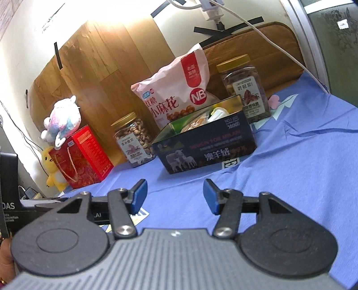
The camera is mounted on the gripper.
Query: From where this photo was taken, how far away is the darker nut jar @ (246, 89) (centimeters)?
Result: Approximately 34.7 centimeters.
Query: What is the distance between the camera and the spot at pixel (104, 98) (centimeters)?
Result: The depth is 52.8 centimeters.
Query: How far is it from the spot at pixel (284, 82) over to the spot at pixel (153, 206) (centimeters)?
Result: I get 49.0 centimeters.
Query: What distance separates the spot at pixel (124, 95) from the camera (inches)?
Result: 20.2 inches, roughly.
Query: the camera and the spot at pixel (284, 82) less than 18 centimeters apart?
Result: Nope.
